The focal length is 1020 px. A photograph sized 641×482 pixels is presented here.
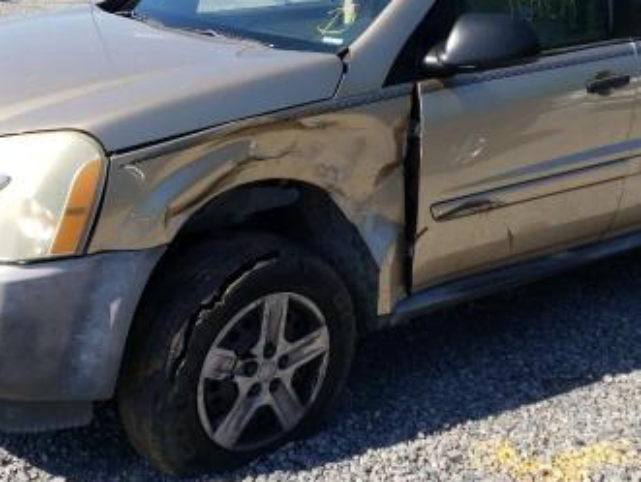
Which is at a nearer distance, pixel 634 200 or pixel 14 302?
pixel 14 302

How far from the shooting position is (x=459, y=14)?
3.51 metres

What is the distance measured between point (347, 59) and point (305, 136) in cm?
33

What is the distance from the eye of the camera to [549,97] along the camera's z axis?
3.73 meters

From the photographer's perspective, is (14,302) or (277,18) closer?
(14,302)

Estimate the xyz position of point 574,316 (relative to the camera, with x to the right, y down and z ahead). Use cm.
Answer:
(113, 34, 456)

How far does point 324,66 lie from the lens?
3204mm

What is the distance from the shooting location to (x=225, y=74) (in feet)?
10.1

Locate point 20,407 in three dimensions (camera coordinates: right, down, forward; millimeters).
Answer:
(-846, 468, 2916)

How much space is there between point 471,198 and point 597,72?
2.67ft

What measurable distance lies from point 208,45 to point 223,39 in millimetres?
135

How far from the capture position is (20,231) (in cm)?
268

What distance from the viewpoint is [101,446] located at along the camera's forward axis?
3351 mm

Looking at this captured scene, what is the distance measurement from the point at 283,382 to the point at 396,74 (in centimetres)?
106

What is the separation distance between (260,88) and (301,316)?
0.73 metres

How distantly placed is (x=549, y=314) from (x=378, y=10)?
5.85 ft

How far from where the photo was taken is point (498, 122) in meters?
3.57

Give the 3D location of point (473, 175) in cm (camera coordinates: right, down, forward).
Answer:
(53, -23, 355)

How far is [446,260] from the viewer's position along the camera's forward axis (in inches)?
142

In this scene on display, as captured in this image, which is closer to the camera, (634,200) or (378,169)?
(378,169)

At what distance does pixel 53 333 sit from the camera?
2.75m

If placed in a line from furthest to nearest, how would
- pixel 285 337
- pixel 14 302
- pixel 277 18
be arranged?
pixel 277 18 > pixel 285 337 > pixel 14 302

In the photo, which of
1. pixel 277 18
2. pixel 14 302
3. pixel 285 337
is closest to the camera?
pixel 14 302
